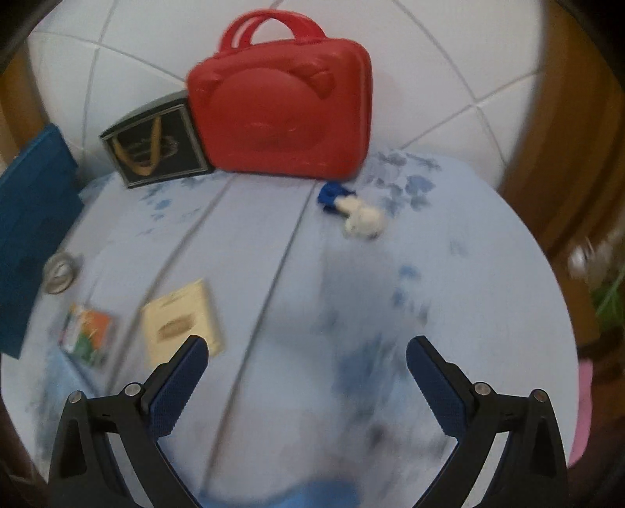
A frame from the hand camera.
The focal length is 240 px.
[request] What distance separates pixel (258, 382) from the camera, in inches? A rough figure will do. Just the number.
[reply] 9
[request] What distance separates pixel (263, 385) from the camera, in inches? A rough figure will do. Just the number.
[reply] 9
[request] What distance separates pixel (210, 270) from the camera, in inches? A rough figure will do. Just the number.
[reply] 12
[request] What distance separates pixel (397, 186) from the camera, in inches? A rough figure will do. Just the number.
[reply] 15
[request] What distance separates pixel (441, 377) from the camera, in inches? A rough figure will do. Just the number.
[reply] 3
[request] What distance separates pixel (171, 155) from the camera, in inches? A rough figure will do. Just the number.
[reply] 16
